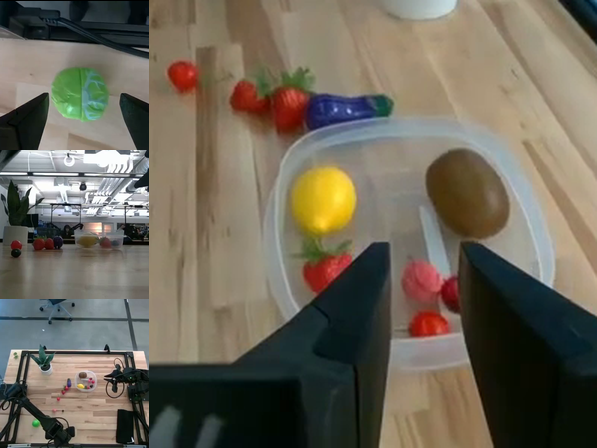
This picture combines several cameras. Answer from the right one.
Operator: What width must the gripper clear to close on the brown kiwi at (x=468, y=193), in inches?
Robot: 2.0 inches.
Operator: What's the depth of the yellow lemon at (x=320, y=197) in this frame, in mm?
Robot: 327 millimetres.
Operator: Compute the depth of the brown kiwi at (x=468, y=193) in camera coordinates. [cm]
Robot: 32.4 centimetres.
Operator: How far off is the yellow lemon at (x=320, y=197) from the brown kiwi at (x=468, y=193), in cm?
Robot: 9.8 centimetres.
